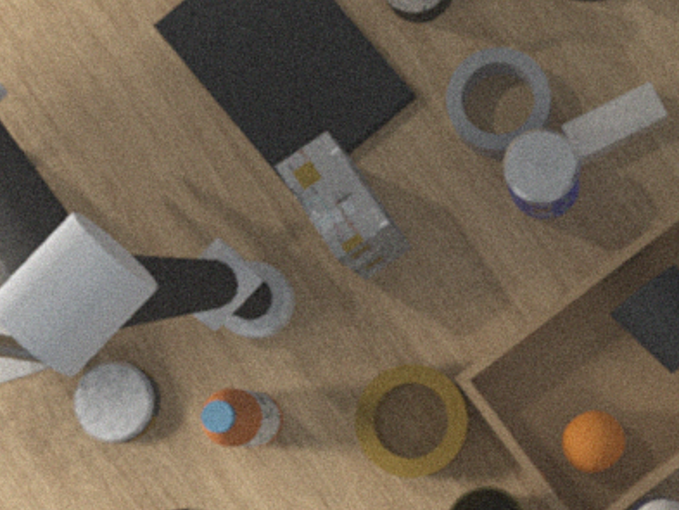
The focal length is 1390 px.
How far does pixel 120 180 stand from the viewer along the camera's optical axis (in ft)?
5.03

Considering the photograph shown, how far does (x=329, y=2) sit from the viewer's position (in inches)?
58.77

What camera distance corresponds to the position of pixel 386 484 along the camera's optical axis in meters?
1.44

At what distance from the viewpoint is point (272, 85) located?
1.49 metres

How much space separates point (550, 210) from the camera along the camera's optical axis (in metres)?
1.39

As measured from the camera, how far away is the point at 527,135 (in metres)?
1.35

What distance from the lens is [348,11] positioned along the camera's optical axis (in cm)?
151.3

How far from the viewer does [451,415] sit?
138.7 cm

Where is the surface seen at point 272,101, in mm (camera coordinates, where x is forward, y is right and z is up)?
(1489, -70, 162)

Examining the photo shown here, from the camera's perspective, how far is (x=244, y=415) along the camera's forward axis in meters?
1.34
